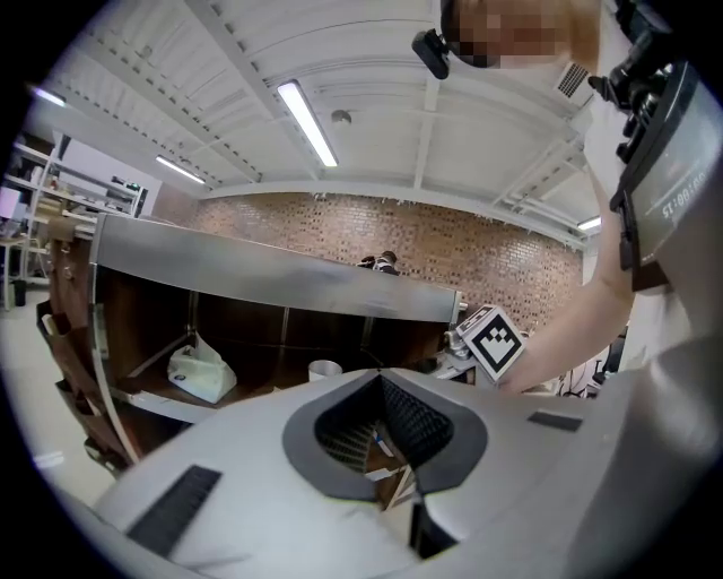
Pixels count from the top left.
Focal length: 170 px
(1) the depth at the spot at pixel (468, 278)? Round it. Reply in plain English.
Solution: Looking through the camera, the spot at pixel (468, 278) is about 86 inches away.
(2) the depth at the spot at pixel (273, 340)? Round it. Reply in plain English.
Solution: Looking through the camera, the spot at pixel (273, 340) is about 23 inches away.
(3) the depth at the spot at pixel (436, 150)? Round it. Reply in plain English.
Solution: Looking through the camera, the spot at pixel (436, 150) is about 65 inches away.
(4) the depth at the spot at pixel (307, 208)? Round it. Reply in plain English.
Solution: Looking through the camera, the spot at pixel (307, 208) is about 98 inches away.
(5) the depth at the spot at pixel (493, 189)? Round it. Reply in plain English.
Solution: Looking through the camera, the spot at pixel (493, 189) is about 77 inches away.
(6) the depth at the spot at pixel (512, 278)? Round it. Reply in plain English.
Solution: Looking through the camera, the spot at pixel (512, 278) is about 82 inches away.
